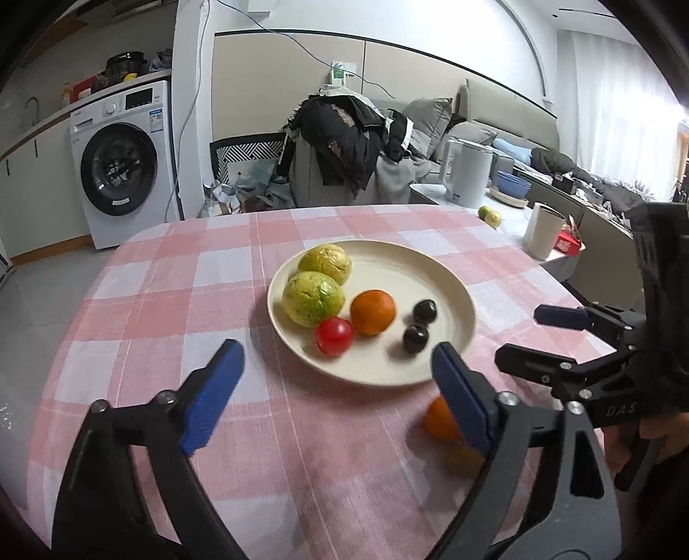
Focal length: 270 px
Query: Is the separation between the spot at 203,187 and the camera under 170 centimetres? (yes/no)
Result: Yes
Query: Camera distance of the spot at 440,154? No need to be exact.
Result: About 142 centimetres
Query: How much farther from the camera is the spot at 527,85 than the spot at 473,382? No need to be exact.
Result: About 169 centimetres
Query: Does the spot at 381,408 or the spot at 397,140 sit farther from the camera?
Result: The spot at 397,140
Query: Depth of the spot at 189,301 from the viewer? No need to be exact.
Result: About 25 centimetres
